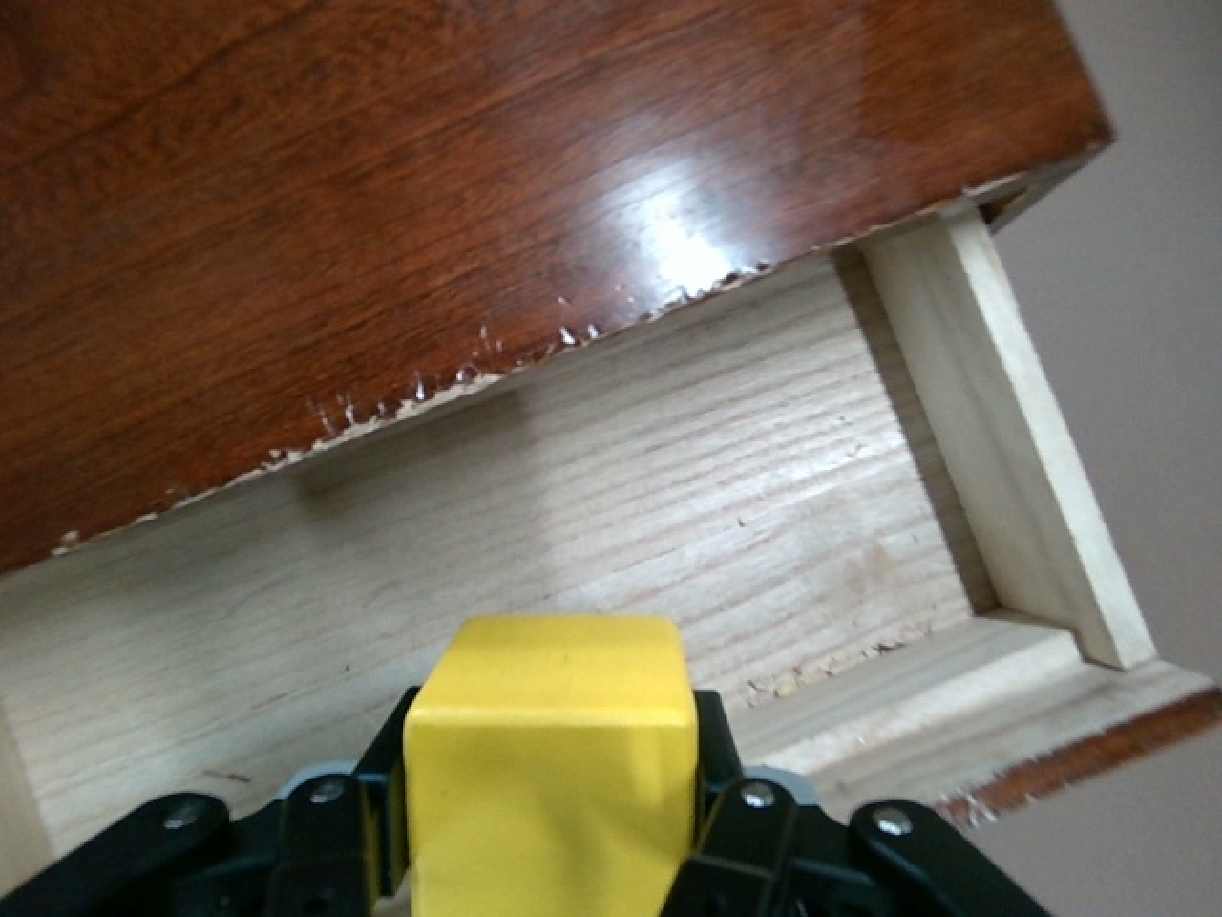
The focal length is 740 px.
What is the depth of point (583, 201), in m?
0.152
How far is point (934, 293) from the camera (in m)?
0.207
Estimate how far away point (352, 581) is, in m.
0.231
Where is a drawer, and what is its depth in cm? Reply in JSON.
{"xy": [816, 467], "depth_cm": 23.7}
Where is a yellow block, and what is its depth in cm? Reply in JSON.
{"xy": [548, 734], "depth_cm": 11.5}
